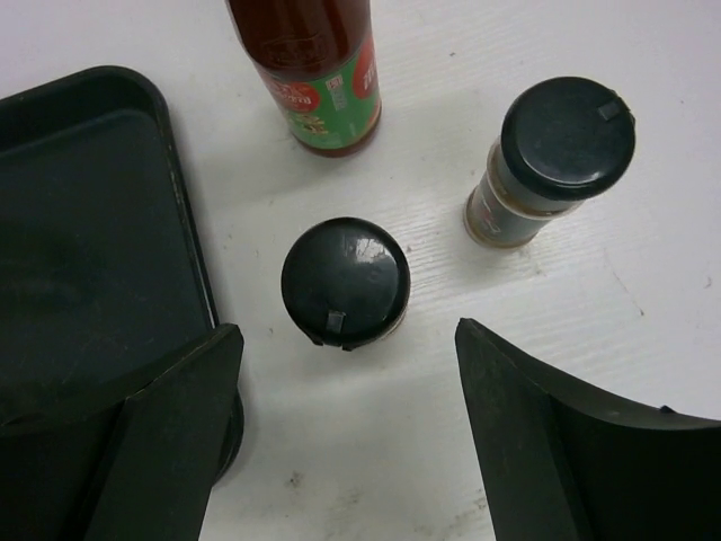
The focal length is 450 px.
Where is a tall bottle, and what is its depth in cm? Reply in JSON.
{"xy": [309, 47], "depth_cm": 15.7}
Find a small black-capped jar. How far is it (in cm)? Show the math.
Position in the image: (564, 147)
Endpoints: (496, 142), (603, 192)
Size in the image = √((603 - 496)² + (192 - 142)²) = 118 px
Physical size ≈ 3.7 cm
Distance from the camera = focal length × physical size / size in the image = 450 × 3.7 / 118 = 14.1 cm
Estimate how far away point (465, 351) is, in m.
0.137
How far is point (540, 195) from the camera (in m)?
0.142
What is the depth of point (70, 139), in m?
0.270
